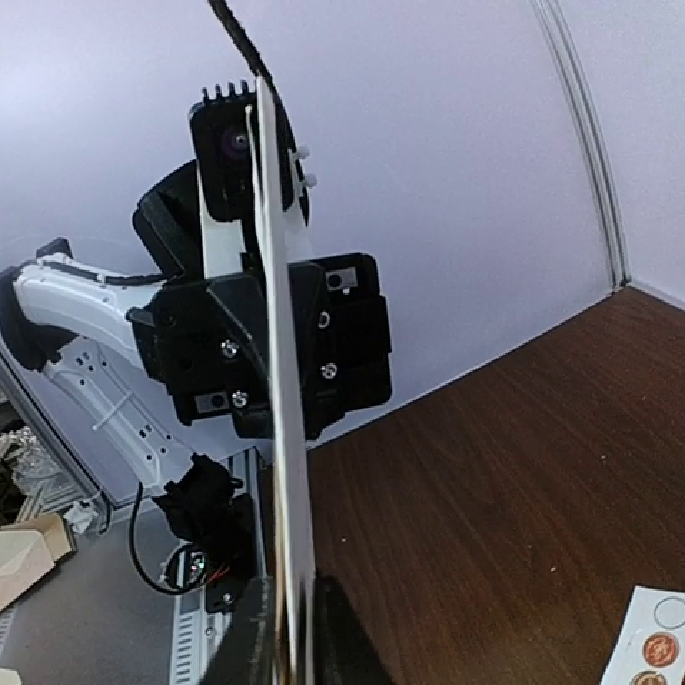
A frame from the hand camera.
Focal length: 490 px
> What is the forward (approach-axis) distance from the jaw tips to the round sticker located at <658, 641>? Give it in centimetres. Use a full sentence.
Ignoring sideways offset, the round sticker located at <658, 641> is ahead of the fingertips along the tool axis by 7.6 centimetres.
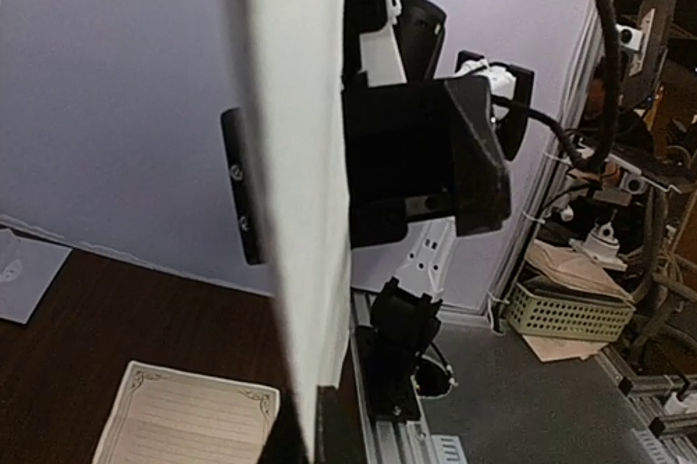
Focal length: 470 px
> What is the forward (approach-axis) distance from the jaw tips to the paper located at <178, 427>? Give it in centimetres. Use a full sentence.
Ignoring sideways offset, the paper located at <178, 427> is ahead of the fingertips along the tool axis by 22.1 centimetres.
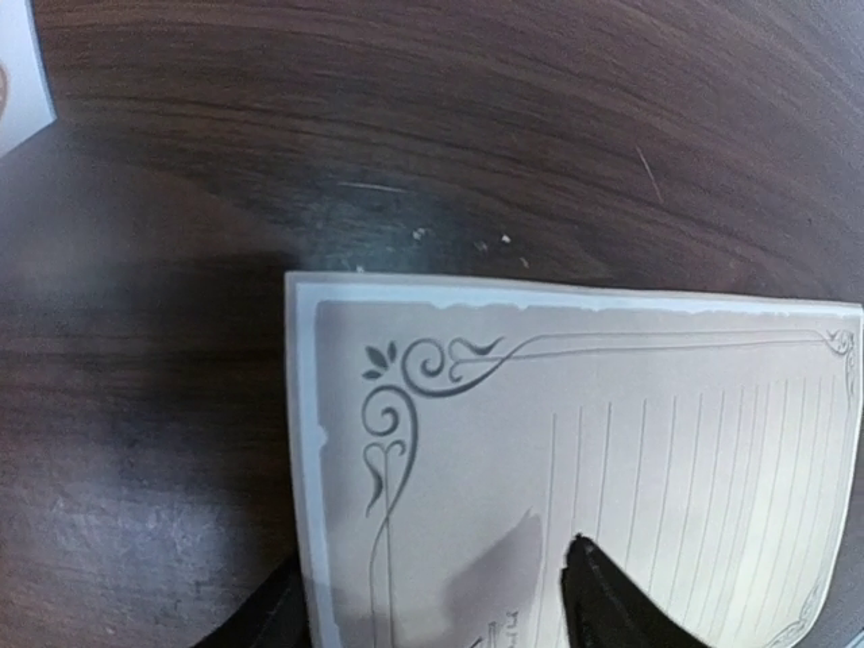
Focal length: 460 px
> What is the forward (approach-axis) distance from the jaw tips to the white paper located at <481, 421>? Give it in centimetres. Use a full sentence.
Ignoring sideways offset, the white paper located at <481, 421> is ahead of the fingertips along the tool axis by 1.6 centimetres.
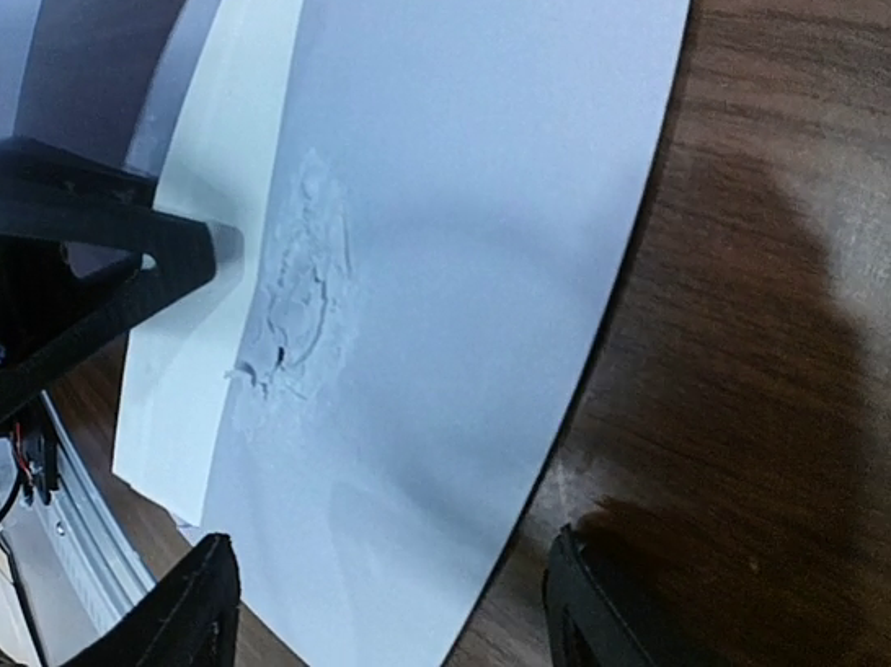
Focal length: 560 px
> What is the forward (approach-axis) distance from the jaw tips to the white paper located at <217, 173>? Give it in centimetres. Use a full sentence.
Ignoring sideways offset, the white paper located at <217, 173> is ahead of the fingertips along the tool axis by 9.0 centimetres.
